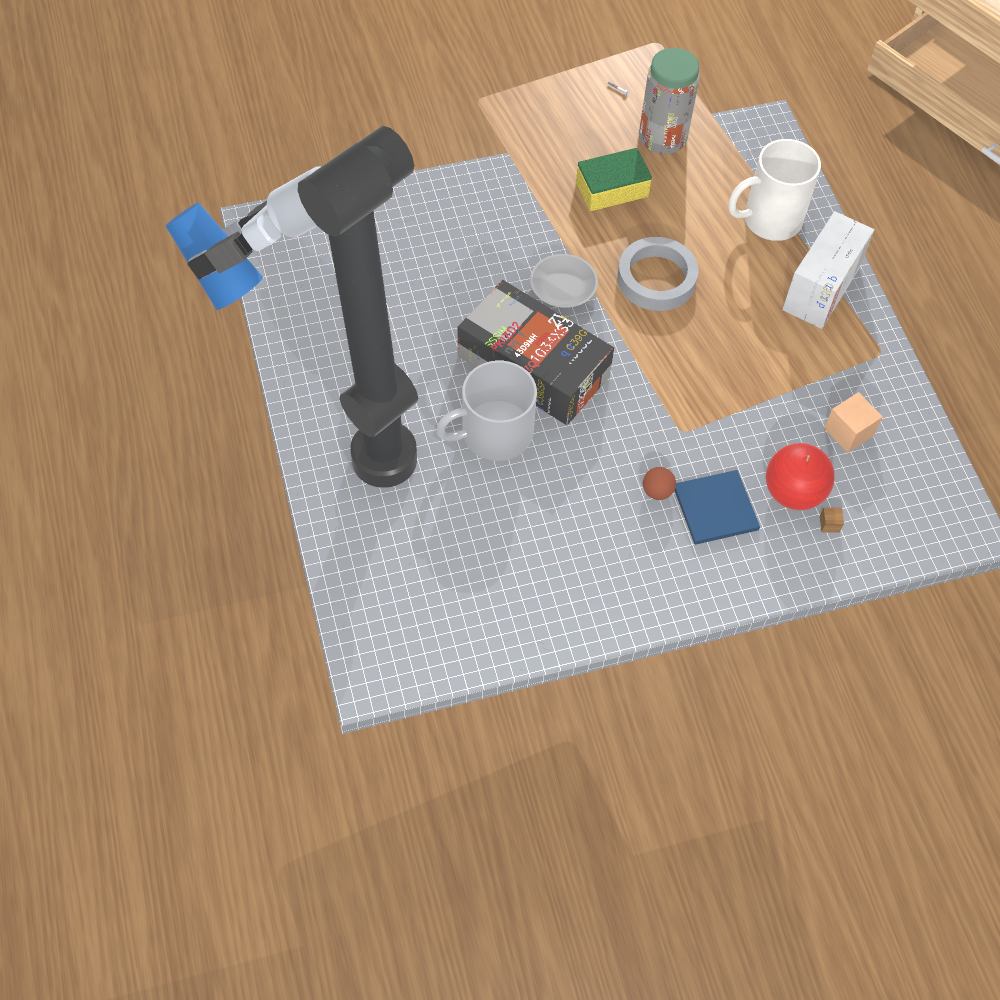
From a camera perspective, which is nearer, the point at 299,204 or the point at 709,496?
the point at 299,204

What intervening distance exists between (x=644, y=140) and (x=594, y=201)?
13.8 cm

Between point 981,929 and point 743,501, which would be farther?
point 981,929

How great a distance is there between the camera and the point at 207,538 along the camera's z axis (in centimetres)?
245.9

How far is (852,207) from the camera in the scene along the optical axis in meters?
2.87

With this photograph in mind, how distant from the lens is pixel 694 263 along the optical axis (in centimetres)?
184.1

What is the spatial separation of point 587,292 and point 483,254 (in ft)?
0.50

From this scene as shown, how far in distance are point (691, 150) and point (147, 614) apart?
117.8cm

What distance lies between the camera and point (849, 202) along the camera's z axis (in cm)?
287.4

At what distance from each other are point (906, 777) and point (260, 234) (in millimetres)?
1378

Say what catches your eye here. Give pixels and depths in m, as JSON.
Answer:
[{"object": "box", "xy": [827, 269], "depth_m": 1.772}, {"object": "cube", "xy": [853, 422], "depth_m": 1.702}]

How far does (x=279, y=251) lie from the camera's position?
6.119ft

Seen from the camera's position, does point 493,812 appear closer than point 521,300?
No

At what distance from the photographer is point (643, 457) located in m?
1.72

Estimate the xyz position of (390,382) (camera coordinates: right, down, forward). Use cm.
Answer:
(-12.0, -12.9, 154.2)

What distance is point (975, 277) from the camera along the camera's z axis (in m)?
2.79

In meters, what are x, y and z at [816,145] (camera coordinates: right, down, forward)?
(0.663, -0.743, 2.948)

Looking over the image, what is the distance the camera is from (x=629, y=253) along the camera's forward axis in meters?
1.85
